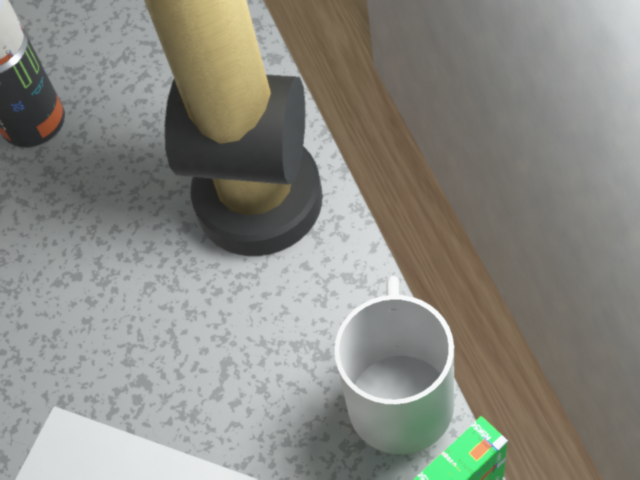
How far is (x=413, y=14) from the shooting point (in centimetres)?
168.5

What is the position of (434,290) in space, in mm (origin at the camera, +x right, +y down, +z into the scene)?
(187, 83, 1859)

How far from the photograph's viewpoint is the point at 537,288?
63.51 inches

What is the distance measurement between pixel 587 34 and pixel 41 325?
1.902 feet

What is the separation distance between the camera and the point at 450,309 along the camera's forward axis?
6.032ft

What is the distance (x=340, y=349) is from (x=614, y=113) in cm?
41.7

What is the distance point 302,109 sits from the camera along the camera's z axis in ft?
3.165

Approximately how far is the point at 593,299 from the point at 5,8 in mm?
780

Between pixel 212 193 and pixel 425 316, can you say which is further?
pixel 212 193

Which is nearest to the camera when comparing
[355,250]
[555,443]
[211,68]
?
[211,68]

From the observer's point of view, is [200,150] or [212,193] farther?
[212,193]

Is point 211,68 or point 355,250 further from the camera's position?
point 355,250

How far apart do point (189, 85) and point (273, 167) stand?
106 mm

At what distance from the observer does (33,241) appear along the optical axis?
106.0cm

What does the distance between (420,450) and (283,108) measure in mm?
296

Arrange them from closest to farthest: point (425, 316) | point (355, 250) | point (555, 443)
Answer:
point (425, 316), point (355, 250), point (555, 443)

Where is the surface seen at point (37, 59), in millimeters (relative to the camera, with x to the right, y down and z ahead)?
(-262, -167, 1053)

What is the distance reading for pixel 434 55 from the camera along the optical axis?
5.448 ft

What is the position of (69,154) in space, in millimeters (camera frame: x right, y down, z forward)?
(-244, -83, 1106)

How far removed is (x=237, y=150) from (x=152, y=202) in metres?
0.186

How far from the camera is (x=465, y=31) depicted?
57.76 inches

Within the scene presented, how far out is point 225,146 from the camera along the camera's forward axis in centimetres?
91.0

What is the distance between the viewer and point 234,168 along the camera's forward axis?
0.923 meters
